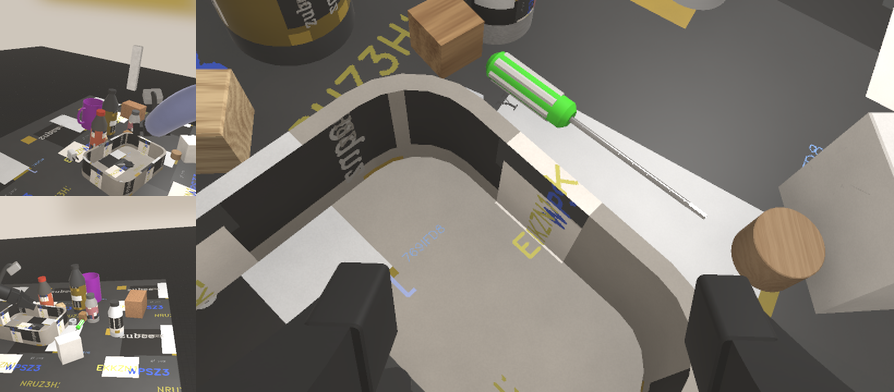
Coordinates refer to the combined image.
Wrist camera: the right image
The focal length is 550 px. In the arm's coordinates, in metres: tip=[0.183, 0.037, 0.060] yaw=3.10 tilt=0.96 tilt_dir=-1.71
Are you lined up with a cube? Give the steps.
Cube: pixel (222, 121)
Going straight down, the gripper lands at: (498, 377)
Error right in the image ≈ -0.121 m
Error up in the image ≈ 0.090 m
Image right, in the arm's axes = (cos(yaw), sin(yaw)) = (cos(3.10), sin(3.10)) = (-0.999, 0.042)
Image up, in the arm's axes = (-sin(yaw), cos(yaw)) = (-0.042, -0.999)
Move = error right × image right + error up × image up = -0.121 × (-0.999, 0.042) + 0.090 × (-0.042, -0.999) = (0.117, -0.095) m
Target = tip + move = (0.183, 0.037) + (0.117, -0.095) = (0.300, -0.058) m
Distance to move = √(0.117² + (-0.095)²) = 0.151 m
Lined up (within 0.02 m)? 0.151 ≥ 0.02, so no
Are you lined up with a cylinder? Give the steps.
Cylinder: pixel (778, 249)
Going straight down, the gripper lands at: (498, 377)
Error right in the image ≈ 0.122 m
Error up in the image ≈ 0.058 m
Image right, in the arm's axes = (cos(yaw), sin(yaw)) = (cos(3.10), sin(3.10)) = (-0.999, 0.042)
Image up, in the arm's axes = (-sin(yaw), cos(yaw)) = (-0.042, -0.999)
Move = error right × image right + error up × image up = 0.122 × (-0.999, 0.042) + 0.058 × (-0.042, -0.999) = (-0.124, -0.053) m
Target = tip + move = (0.183, 0.037) + (-0.124, -0.053) = (0.059, -0.016) m
Distance to move = √((-0.124)² + (-0.053)²) = 0.135 m
Lined up (within 0.02 m)? 0.135 ≥ 0.02, so no
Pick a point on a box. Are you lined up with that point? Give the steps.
Box: pixel (851, 216)
Going straight down, the gripper lands at: (498, 377)
Error right in the image ≈ 0.145 m
Error up in the image ≈ 0.069 m
Image right, in the arm's axes = (cos(yaw), sin(yaw)) = (cos(3.10), sin(3.10)) = (-0.999, 0.042)
Image up, in the arm's axes = (-sin(yaw), cos(yaw)) = (-0.042, -0.999)
Move = error right × image right + error up × image up = 0.145 × (-0.999, 0.042) + 0.069 × (-0.042, -0.999) = (-0.148, -0.063) m
Target = tip + move = (0.183, 0.037) + (-0.148, -0.063) = (0.035, -0.026) m
Distance to move = √((-0.148)² + (-0.063)²) = 0.161 m
Lined up (within 0.02 m)? 0.161 ≥ 0.02, so no
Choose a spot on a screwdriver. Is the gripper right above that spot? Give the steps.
Screwdriver: pixel (557, 109)
Going straight down, the gripper lands at: (498, 377)
Error right in the image ≈ 0.021 m
Error up in the image ≈ 0.127 m
Image right, in the arm's axes = (cos(yaw), sin(yaw)) = (cos(3.10), sin(3.10)) = (-0.999, 0.042)
Image up, in the arm's axes = (-sin(yaw), cos(yaw)) = (-0.042, -0.999)
Move = error right × image right + error up × image up = 0.021 × (-0.999, 0.042) + 0.127 × (-0.042, -0.999) = (-0.026, -0.126) m
Target = tip + move = (0.183, 0.037) + (-0.026, -0.126) = (0.157, -0.089) m
Distance to move = √((-0.026)² + (-0.126)²) = 0.129 m
Lined up (within 0.02 m)? 0.129 ≥ 0.02, so no
